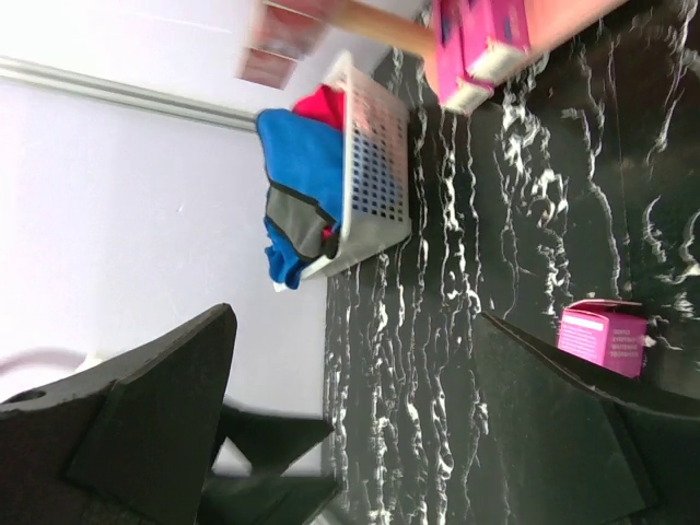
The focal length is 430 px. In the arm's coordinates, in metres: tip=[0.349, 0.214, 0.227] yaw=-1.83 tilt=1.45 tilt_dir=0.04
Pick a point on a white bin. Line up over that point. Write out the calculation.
White bin: at (378, 186)
Going straight down, the gripper lands: right of the picture
Offset right in the picture ≈ -0.255 m
Offset up in the picture ≈ 0.241 m
Picture right, in the arm's axes = (cos(yaw), sin(yaw)) = (cos(-1.83), sin(-1.83)) = (-0.256, -0.967)
Picture up, in the arm's axes = (-sin(yaw), cos(yaw)) = (0.967, -0.256)
Move = offset right × picture right + offset up × picture up = -0.255 × (-0.256, -0.967) + 0.241 × (0.967, -0.256) = (0.298, 0.185) m
Target = tip + move = (0.349, 0.214) + (0.298, 0.185) = (0.647, 0.399) m
Length of the move = √(0.298² + 0.185²) = 0.351 m
Already lined up (within 0.02 m)? 0.351 ≥ 0.02, so no
